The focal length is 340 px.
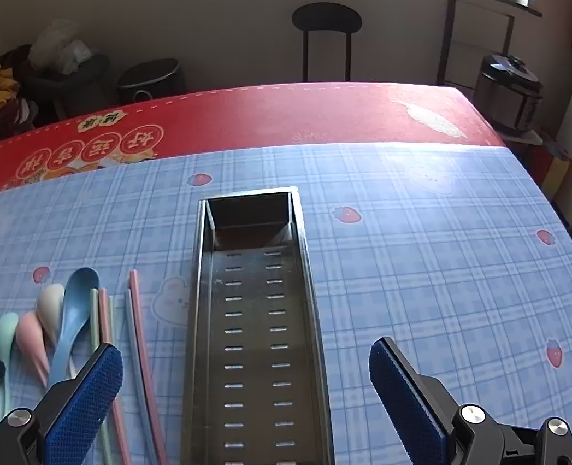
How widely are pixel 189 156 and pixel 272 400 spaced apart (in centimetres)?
33.0

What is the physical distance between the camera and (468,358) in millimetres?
247

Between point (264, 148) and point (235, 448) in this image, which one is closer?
point (235, 448)

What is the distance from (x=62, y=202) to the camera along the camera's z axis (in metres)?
0.385

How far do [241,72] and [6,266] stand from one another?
1119 mm

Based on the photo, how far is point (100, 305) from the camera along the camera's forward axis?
269 millimetres

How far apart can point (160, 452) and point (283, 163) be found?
13.48 inches

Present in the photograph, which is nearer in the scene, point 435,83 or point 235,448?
point 235,448

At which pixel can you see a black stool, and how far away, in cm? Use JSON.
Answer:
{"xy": [324, 22], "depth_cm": 101.5}

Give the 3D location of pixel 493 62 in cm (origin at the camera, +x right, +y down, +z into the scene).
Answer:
(77.9, -63.0, 95.5)

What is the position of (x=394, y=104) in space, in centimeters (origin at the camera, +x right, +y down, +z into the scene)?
(18.8, -21.9, 52.7)

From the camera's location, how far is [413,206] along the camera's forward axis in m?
0.365

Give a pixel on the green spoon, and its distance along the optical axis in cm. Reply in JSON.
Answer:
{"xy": [3, 333], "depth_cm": 24.6}

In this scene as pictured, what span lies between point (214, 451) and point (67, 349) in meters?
0.152

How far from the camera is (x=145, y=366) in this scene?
0.240m

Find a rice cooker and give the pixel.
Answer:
[509,87]

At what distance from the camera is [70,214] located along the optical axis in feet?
1.208

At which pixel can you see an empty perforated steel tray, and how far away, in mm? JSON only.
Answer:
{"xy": [255, 360], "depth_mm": 252}

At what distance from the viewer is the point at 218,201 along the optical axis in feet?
1.053

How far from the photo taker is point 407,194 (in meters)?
0.377

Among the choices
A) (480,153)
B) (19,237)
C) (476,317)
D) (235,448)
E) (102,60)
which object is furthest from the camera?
(102,60)
